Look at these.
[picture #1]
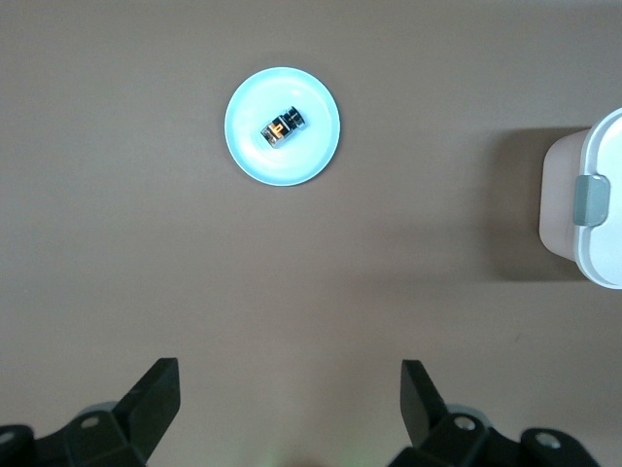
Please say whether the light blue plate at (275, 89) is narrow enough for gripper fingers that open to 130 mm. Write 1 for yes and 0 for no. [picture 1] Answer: 0
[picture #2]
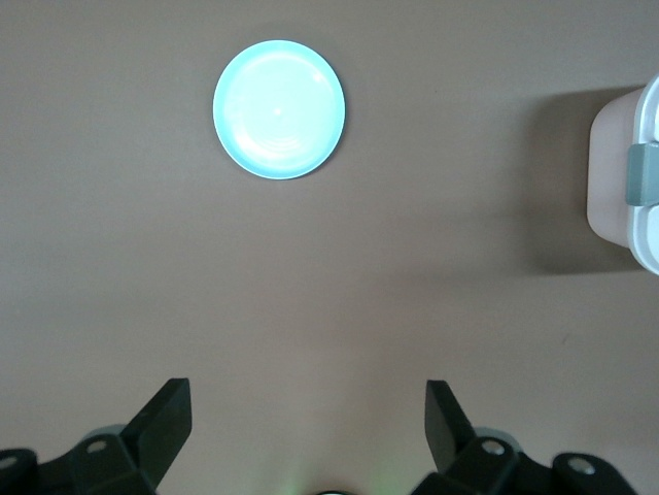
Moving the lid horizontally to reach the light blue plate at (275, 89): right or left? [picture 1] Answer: left
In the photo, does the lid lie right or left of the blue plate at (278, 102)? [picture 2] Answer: right
